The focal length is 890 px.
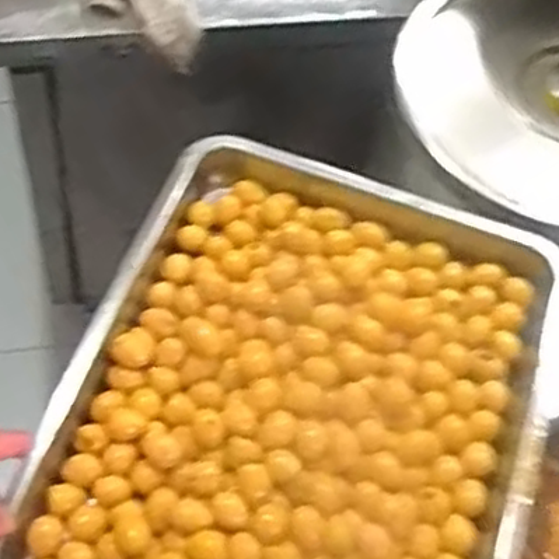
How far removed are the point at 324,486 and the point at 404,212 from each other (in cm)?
26.8

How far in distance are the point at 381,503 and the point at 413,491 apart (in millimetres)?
29

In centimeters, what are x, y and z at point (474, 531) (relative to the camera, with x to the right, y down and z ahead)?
(13.9, 18.4, 69.1)

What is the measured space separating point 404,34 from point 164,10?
0.839 feet

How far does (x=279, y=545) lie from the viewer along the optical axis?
0.640 m

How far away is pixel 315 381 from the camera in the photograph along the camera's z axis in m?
0.714

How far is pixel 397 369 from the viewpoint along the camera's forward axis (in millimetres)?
738

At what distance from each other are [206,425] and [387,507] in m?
0.143

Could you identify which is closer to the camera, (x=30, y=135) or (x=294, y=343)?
(x=294, y=343)

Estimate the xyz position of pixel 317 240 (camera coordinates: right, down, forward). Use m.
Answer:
(0.031, -0.035, 0.788)

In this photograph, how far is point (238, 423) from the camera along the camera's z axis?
68.3 centimetres

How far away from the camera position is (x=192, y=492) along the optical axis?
65.4 centimetres

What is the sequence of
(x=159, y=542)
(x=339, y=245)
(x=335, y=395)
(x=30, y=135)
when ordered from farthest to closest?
(x=30, y=135), (x=339, y=245), (x=335, y=395), (x=159, y=542)

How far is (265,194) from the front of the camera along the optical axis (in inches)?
31.98

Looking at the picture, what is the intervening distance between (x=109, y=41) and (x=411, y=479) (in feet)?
1.814

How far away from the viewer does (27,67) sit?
98.7 centimetres

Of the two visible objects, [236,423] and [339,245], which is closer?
[236,423]

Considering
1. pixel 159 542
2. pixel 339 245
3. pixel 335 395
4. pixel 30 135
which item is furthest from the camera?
pixel 30 135

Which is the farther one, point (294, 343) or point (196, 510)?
point (294, 343)

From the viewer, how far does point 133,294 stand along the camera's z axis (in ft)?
2.473

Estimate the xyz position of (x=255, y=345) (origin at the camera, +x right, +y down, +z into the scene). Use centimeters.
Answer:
(-2.0, 5.2, 72.3)

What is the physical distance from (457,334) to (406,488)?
14.2cm

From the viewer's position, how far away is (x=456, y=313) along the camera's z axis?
77.3 cm
